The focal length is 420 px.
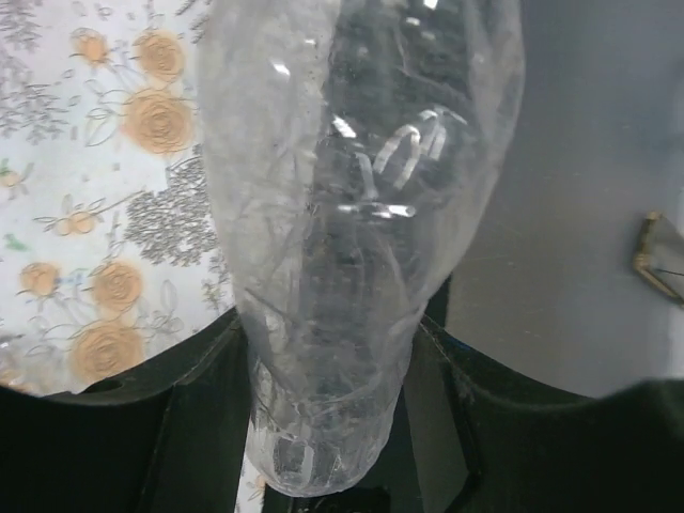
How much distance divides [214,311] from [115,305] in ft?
0.194

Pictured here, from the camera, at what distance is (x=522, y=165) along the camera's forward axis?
0.411 m

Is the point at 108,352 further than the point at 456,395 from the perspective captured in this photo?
Yes

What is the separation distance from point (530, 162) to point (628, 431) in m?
0.430

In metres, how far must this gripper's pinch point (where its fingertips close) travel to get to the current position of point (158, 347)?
0.163

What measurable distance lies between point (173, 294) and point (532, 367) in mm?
350

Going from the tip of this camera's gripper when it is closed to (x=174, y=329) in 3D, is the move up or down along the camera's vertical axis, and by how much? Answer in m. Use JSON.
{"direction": "down", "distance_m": 0.026}

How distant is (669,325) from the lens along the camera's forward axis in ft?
1.765

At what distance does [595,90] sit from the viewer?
1.526 feet

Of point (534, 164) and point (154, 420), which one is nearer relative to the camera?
point (154, 420)

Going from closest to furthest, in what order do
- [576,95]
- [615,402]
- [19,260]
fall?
[615,402] → [19,260] → [576,95]

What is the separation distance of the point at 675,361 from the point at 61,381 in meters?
0.682

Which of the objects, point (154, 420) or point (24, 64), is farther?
point (24, 64)

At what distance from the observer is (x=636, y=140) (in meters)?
0.502

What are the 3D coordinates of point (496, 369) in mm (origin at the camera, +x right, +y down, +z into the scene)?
(34, 23, 87)

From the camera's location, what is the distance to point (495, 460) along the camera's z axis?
0.202 ft

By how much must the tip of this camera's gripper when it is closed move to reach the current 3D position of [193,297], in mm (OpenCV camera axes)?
(-90, 6, 124)

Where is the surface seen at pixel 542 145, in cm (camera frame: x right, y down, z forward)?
(21.3, -11.7, 42.5)

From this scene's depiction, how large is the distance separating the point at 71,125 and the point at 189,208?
0.081 metres

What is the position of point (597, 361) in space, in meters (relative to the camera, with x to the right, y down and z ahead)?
(0.300, 0.115, 0.470)

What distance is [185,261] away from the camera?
0.271 m

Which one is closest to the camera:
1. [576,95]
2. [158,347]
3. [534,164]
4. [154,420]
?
[154,420]

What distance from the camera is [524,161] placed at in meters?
0.413

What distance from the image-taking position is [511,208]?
15.92 inches

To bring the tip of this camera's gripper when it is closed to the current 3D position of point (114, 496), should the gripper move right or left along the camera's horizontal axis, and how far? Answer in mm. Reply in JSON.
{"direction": "left", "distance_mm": 30}

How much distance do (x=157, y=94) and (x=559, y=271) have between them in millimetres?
407

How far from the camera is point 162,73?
0.867 ft
